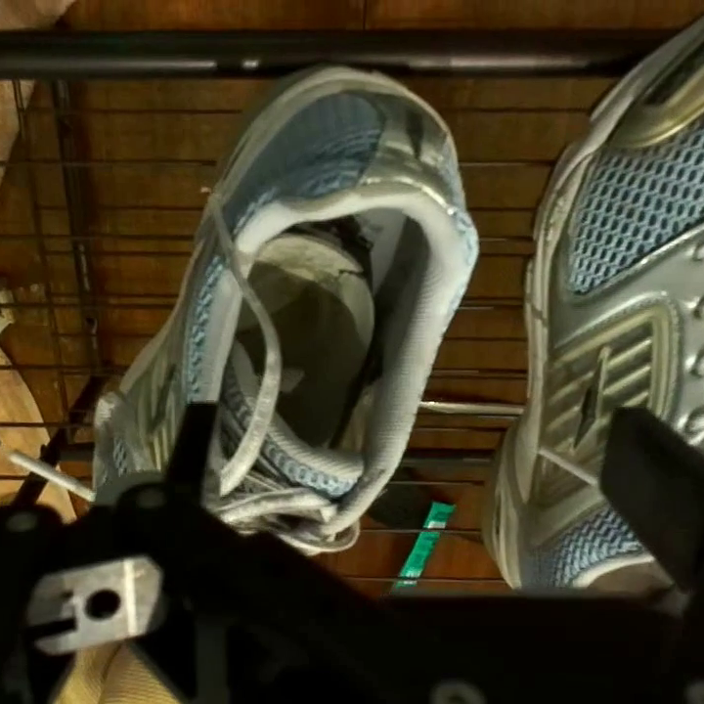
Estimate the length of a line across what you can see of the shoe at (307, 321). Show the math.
Actual size ≈ 8.0 cm
Edges: (191, 260), (425, 383)
Size in pixels = √((425 - 191)² + (383 - 260)²) = 264 px
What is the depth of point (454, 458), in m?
0.558
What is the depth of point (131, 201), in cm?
60.4
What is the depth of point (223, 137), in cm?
57.7
